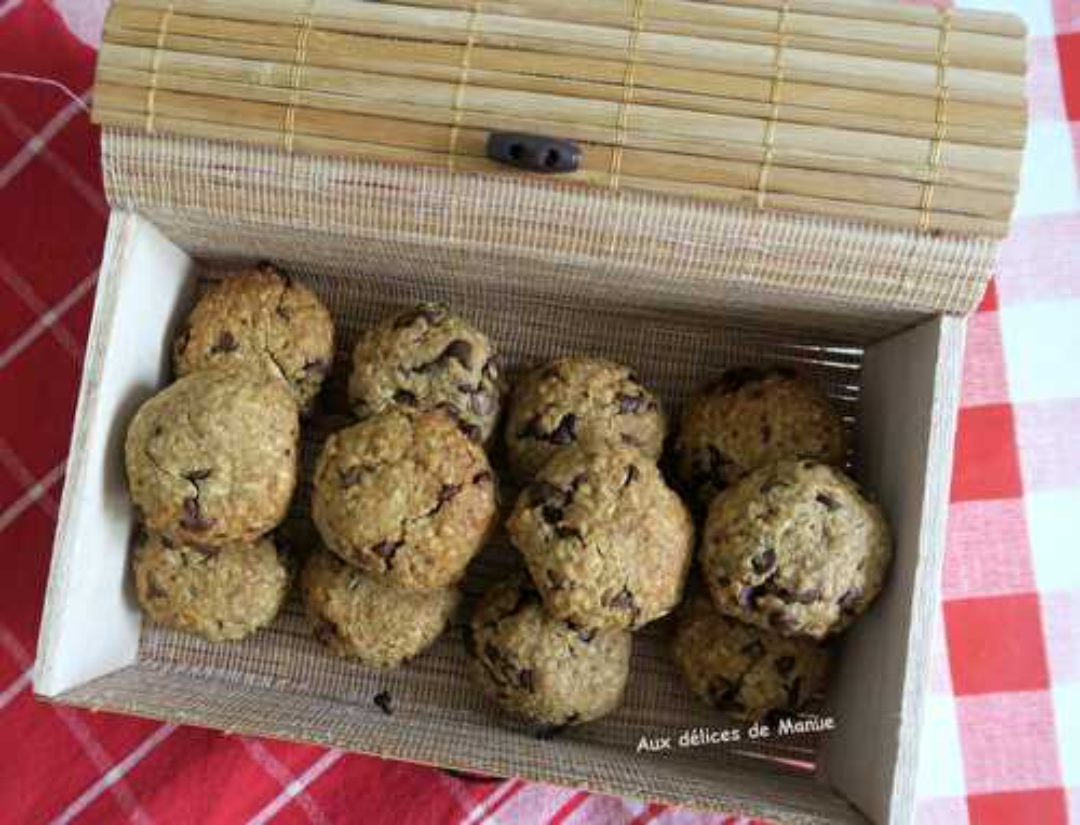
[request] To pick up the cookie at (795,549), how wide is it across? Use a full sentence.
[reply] The width across the cookie at (795,549) works out to 0.052 meters.
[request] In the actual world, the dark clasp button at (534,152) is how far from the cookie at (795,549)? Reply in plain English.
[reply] Straight-line distance, the dark clasp button at (534,152) to the cookie at (795,549): 0.131 meters.
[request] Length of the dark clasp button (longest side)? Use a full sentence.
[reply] From one end to the other, the dark clasp button is roughly 0.024 meters.
